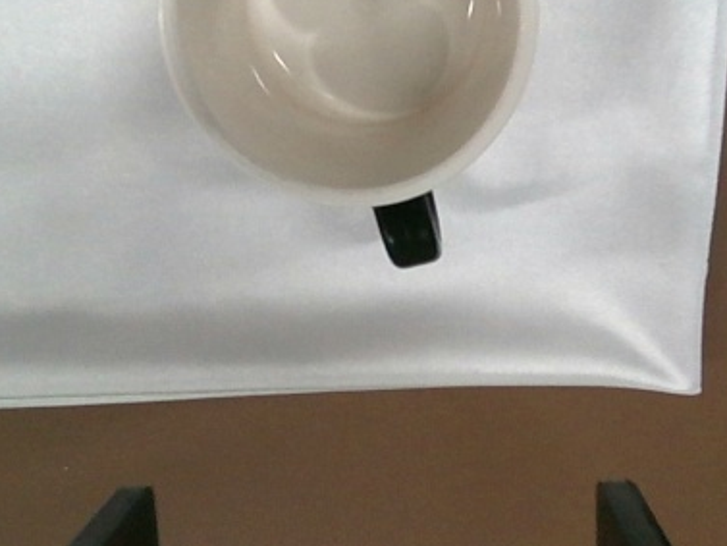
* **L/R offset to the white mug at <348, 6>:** 0.016 meters to the left
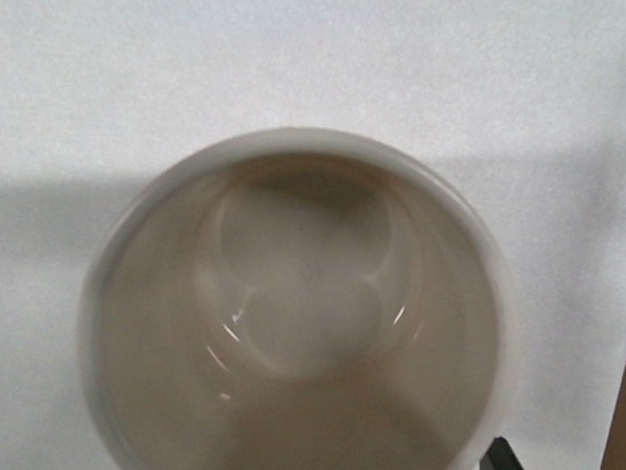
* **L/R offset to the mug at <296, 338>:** 0.013 meters to the left
